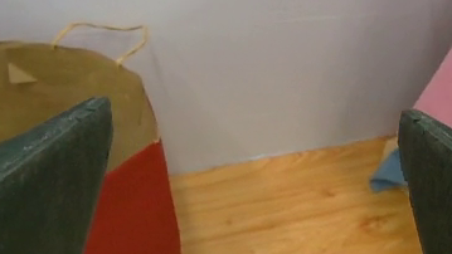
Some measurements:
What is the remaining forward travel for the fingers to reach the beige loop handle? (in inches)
Estimated 10.8 inches.
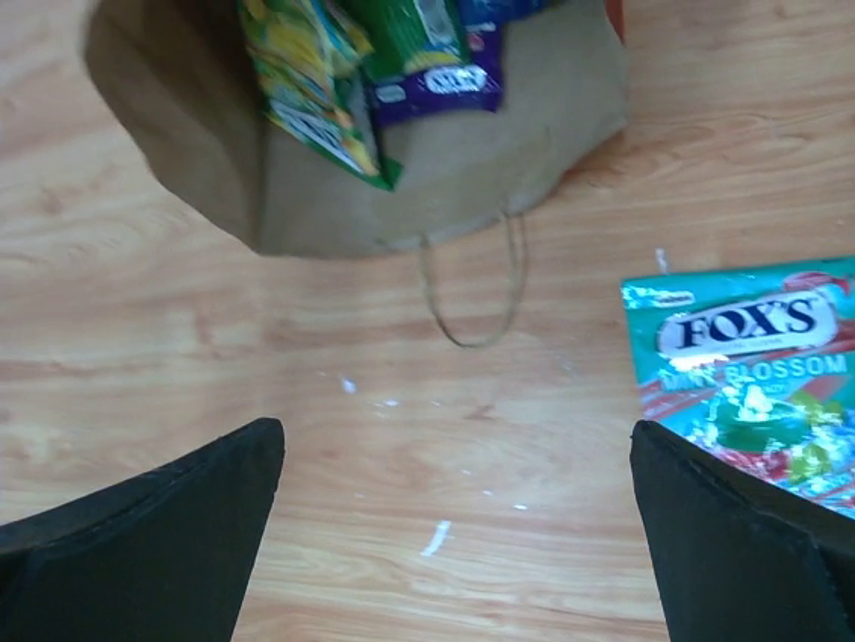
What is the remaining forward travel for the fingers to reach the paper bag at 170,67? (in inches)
Estimated 11.8 inches.
